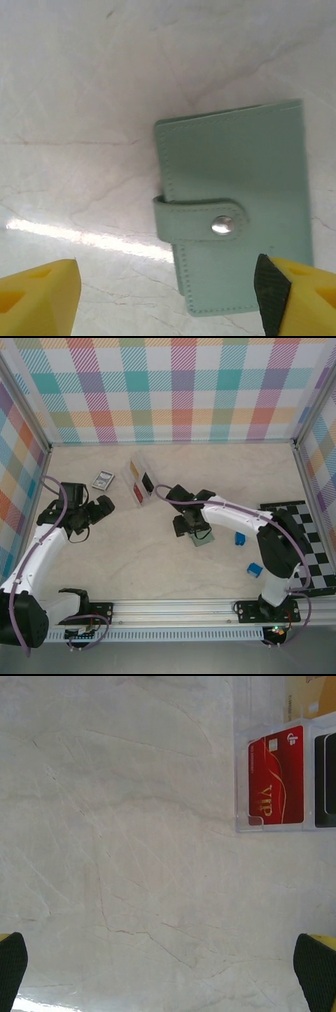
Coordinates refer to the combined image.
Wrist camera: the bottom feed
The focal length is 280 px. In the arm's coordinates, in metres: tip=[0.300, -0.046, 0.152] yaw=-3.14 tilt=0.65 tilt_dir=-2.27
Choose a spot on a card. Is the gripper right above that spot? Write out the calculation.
Card: at (276, 784)
Spot straight below the gripper: (81, 893)
Gap right in the image ≈ 0.171 m
Gap up in the image ≈ 0.095 m
Image right, in the arm's axes = (cos(yaw), sin(yaw)) = (cos(-3.14), sin(-3.14)) = (-1.000, -0.002)
Image up, in the arm's axes = (-sin(yaw), cos(yaw)) = (0.002, -1.000)
Move = gap right × image right + gap up × image up = 0.171 × (-1.000, -0.002) + 0.095 × (0.002, -1.000) = (-0.171, -0.095) m
New position = tip + move = (0.300, -0.046) + (-0.171, -0.095) = (0.129, -0.141) m
Distance to move = √((-0.171)² + (-0.095)²) = 0.196 m
Lined up (within 0.02 m)? 0.196 ≥ 0.02, so no
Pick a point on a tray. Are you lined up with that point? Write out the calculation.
Tray: at (309, 773)
Spot straight below the gripper: (81, 893)
Gap right in the image ≈ 0.188 m
Gap up in the image ≈ 0.102 m
Image right, in the arm's axes = (cos(yaw), sin(yaw)) = (cos(-3.14), sin(-3.14)) = (-1.000, -0.002)
Image up, in the arm's axes = (-sin(yaw), cos(yaw)) = (0.002, -1.000)
Move = gap right × image right + gap up × image up = 0.188 × (-1.000, -0.002) + 0.102 × (0.002, -1.000) = (-0.188, -0.102) m
New position = tip + move = (0.300, -0.046) + (-0.188, -0.102) = (0.112, -0.148) m
Distance to move = √((-0.188)² + (-0.102)²) = 0.214 m
Lined up (within 0.02 m)? 0.214 ≥ 0.02, so no
